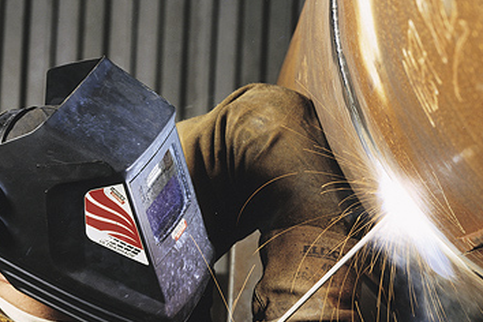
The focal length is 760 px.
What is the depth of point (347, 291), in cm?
94.8
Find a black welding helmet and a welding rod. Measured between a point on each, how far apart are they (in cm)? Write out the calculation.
Black welding helmet: at (86, 203), depth ≈ 83.7 cm
Welding rod: at (287, 315), depth ≈ 86.1 cm
Difference across the image ≈ 25.5 cm
Depth difference = 86.1 - 83.7 = 2.4 cm
Distance = sqrt(difference across the image^2 + depth difference^2) = sqrt(25.5^2 + 2.4^2) = 25.6 cm
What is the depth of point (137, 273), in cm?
87.1
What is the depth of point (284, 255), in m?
0.96
